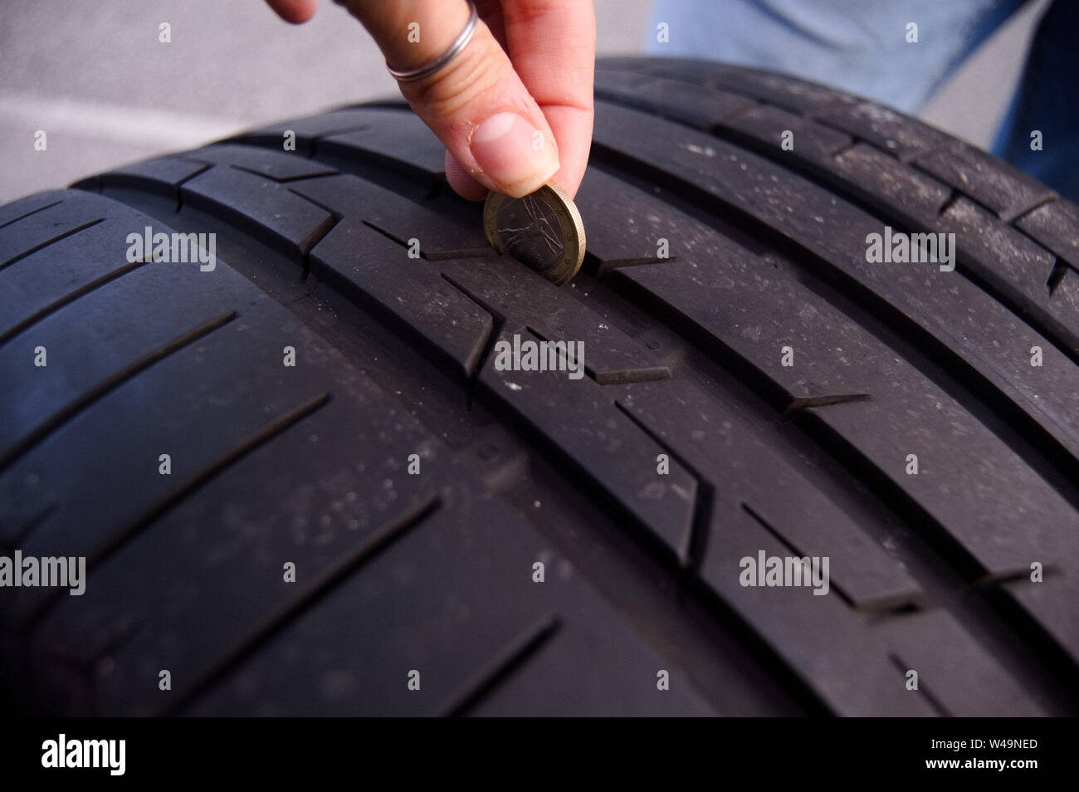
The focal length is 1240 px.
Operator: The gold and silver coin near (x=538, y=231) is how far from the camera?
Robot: 25.3 cm, roughly.
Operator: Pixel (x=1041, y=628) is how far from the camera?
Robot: 20.5 cm, roughly.
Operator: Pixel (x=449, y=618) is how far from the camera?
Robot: 19.2 cm, roughly.
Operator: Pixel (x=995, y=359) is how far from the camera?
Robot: 24.8 cm, roughly.
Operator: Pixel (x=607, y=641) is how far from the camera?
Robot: 19.2 cm, roughly.
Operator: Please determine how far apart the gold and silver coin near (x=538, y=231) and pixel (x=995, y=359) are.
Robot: roughly 9.5 cm
